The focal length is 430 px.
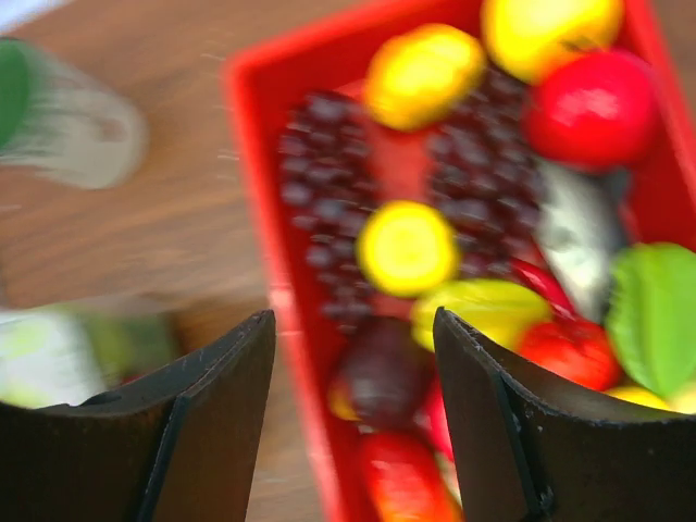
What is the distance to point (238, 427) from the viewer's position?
10.4 centimetres

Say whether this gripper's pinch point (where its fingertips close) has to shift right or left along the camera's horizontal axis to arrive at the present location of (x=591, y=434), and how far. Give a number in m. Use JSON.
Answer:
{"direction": "right", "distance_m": 0.029}

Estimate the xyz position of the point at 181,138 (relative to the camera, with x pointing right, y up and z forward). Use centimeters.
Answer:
(-17.5, 12.9, 42.4)

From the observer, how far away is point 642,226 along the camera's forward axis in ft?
1.035

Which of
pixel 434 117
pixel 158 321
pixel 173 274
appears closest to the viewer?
pixel 434 117

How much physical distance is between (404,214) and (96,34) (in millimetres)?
404

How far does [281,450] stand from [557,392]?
0.355 meters

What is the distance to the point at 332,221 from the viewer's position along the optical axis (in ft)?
1.047

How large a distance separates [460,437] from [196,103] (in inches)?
16.47

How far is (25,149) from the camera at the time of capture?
34.0cm

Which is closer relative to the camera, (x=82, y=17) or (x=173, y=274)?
(x=173, y=274)

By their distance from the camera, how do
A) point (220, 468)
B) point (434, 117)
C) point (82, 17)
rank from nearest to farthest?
point (220, 468), point (434, 117), point (82, 17)

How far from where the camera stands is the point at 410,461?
1.039 feet

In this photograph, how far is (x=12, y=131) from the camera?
1.065 ft

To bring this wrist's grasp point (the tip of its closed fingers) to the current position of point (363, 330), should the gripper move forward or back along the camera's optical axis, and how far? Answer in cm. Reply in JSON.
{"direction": "forward", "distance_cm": 17.4}

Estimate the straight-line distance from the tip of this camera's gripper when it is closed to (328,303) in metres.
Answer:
0.202

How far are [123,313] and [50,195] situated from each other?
0.211m

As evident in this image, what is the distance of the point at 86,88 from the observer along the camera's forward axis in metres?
0.374

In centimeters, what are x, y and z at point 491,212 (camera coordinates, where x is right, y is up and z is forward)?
(8.9, 3.7, 28.4)

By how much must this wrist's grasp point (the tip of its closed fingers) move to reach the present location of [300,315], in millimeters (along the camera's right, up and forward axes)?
(-40, -18, 166)

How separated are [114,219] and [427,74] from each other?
33.7cm

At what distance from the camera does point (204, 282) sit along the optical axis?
1.343 ft

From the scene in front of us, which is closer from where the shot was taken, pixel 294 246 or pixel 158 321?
pixel 294 246

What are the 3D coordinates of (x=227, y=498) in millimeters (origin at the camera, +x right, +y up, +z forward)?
(-29, -52, 96)

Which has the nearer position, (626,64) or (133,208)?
(626,64)

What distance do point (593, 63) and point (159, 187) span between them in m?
0.384

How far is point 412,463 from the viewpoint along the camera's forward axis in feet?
1.038
